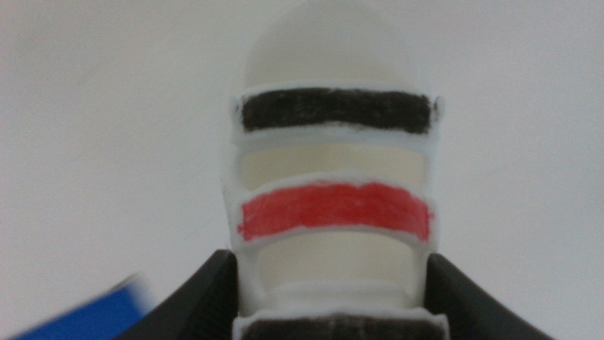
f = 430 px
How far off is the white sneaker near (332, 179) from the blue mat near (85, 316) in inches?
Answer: 9.2in
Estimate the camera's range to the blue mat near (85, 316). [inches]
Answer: 10.0in
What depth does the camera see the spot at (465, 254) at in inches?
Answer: 8.5in
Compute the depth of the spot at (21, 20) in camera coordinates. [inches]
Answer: 9.4in
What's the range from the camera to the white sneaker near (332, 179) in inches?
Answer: 3.3in
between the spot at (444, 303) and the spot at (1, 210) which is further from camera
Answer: the spot at (1, 210)
